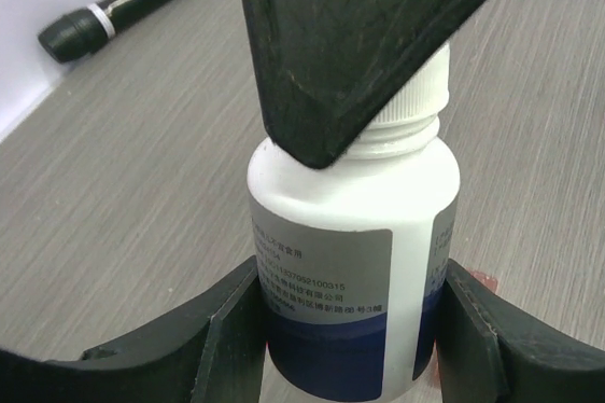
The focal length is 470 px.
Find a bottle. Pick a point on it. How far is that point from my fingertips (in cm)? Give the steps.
Where the fingertips would meet: pixel (348, 267), depth ≈ 14.9 cm
Bottle: pixel (353, 220), depth ≈ 9.1 cm
Ahead = object depth − fingertip depth = 9.1 − 14.9 = -5.8 cm
Right of the fingertips ≈ 0.2 cm
Down from the fingertips ≈ -1.6 cm
Straight-line distance = √(ahead² + right² + down²) = √((-5.8)² + 0.2² + (-1.6)²) = 6.0 cm
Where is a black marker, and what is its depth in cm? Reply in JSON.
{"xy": [81, 31], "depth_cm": 50.6}
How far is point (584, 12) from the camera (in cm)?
51.1
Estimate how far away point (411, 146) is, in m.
0.091
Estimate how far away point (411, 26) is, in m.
0.066
